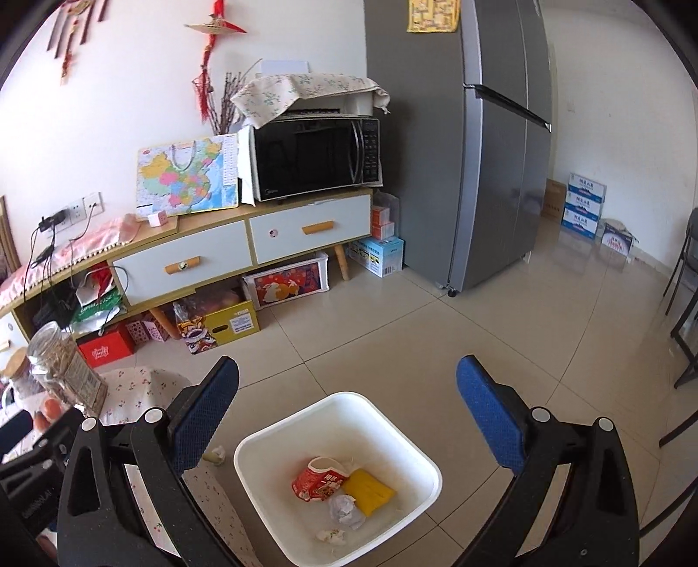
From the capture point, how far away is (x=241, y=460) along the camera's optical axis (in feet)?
0.964

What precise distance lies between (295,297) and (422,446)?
2.440ft

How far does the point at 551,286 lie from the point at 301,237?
3.988ft

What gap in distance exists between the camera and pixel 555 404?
1.842ft

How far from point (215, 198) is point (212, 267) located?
10.14 inches

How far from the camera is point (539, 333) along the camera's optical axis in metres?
0.827

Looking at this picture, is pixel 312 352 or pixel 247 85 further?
pixel 312 352

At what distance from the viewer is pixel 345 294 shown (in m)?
1.098

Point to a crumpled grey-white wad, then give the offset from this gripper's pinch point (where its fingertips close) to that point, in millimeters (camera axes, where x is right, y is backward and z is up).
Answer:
(345, 511), offset (-8, -229, -374)

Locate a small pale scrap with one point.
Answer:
[330, 535]

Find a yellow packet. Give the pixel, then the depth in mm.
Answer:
(369, 490), 418 mm

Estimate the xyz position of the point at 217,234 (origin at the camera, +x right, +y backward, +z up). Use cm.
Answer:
(-41.4, -76.4, 15.9)

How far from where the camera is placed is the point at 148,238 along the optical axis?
638mm

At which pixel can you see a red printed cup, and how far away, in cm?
[317,480], 41.3 cm

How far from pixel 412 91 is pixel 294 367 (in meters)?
1.085

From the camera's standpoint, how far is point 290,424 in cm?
35.2

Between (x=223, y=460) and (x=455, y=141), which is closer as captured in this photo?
(x=223, y=460)

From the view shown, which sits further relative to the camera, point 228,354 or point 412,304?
point 412,304

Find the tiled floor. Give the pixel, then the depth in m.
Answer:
[436,332], 0.890 m

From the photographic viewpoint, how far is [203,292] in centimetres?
91.3

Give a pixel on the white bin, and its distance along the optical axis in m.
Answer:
(421,458), 0.292 m

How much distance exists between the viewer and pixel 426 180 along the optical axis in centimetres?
95.4

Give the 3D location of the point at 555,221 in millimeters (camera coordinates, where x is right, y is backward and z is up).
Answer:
(2068, -2059, 638)
